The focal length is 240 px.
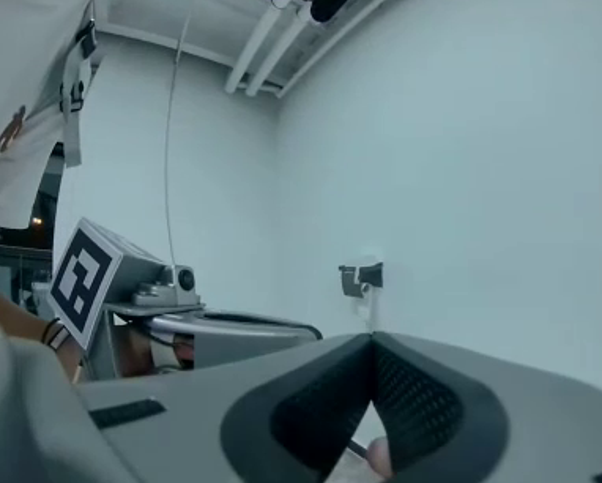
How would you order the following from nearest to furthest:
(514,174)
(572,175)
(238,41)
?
(572,175) → (514,174) → (238,41)

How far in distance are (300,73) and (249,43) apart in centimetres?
42.8

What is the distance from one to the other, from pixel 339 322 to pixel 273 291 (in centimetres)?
81.2

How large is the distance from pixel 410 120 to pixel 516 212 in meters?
0.55

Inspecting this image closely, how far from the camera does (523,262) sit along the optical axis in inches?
18.06

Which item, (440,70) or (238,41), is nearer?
(440,70)

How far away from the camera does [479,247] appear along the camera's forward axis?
0.58 meters

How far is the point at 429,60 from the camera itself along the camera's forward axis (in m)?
0.69

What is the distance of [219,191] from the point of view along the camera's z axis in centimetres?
179.3

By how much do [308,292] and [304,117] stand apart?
3.889ft

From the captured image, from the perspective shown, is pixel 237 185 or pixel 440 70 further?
pixel 237 185

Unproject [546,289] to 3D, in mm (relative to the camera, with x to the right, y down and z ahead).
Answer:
(618, 152, 404)

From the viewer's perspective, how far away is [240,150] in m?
1.87

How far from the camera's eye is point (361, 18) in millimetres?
971

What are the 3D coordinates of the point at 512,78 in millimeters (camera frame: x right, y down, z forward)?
(616, -505, 426)

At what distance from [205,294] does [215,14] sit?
2000 millimetres

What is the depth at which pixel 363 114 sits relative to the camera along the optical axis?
1.05 metres

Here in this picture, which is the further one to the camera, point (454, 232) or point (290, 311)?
point (290, 311)

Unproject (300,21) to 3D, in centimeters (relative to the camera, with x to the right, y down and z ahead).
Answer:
(-9.4, -125.5, 107.5)

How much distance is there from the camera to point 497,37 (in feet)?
1.44

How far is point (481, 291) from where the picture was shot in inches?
22.54

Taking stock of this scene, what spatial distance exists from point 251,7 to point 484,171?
1.88 meters

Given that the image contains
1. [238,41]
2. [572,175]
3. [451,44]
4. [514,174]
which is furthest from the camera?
[238,41]
